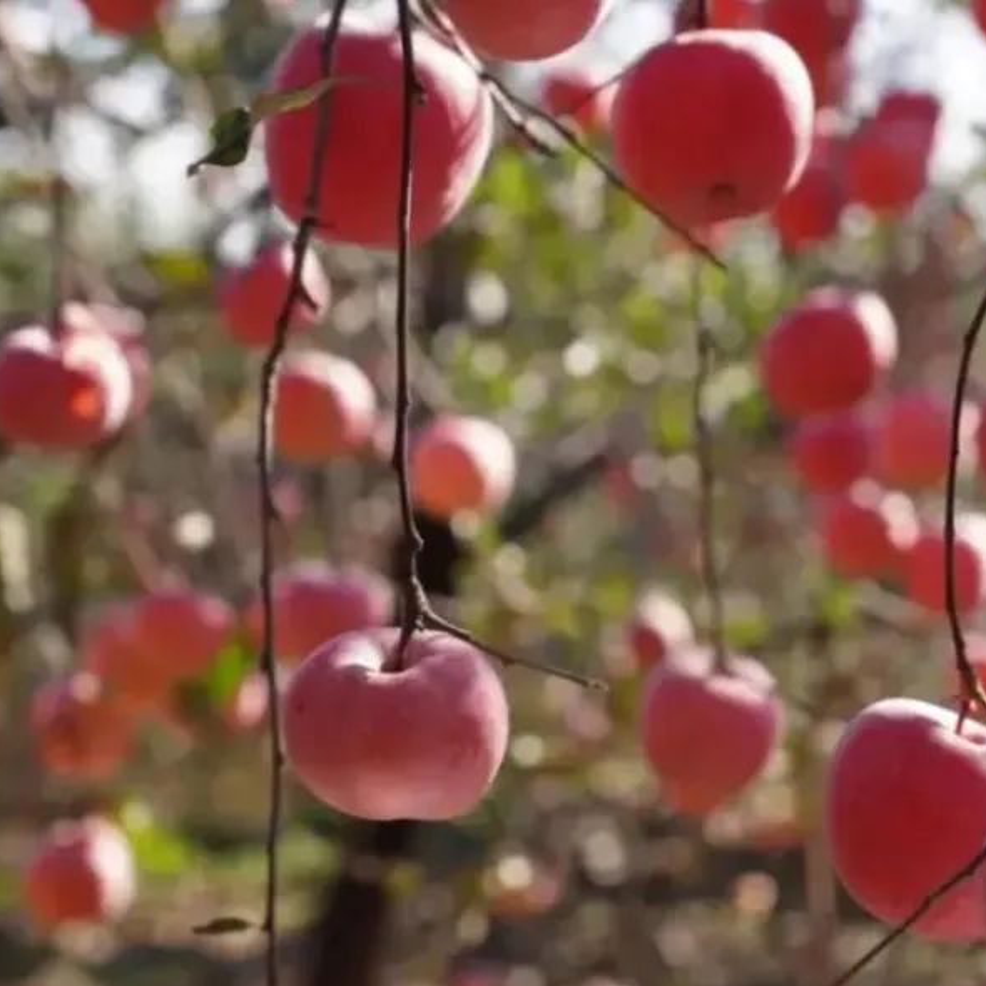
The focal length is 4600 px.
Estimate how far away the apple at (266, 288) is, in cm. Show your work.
Edge pixels: (220, 313), (324, 271)
True size ≈ 6.0 cm
Size in pixels = √((324 - 220)² + (313 - 271)²) = 112 px
Distance = focal length × true size / size in pixels = 4600 × 6.0 / 112 = 246.4 cm
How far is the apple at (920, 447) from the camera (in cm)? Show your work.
Edge pixels: (874, 441), (975, 441)
True size ≈ 6.1 cm
Size in pixels = 975 - 874 = 101 px
Distance = focal length × true size / size in pixels = 4600 × 6.1 / 101 = 277.8 cm
